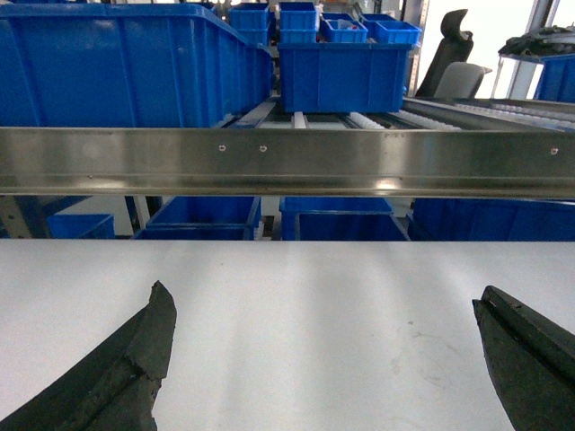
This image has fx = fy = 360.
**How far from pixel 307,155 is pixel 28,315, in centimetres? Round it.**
roughly 42 centimetres

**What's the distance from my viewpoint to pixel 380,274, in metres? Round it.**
roughly 0.52 metres

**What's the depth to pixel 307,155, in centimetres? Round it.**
roughly 52 centimetres

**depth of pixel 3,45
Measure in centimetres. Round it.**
roughly 47 centimetres

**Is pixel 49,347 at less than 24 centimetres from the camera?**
no

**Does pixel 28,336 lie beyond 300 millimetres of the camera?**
yes

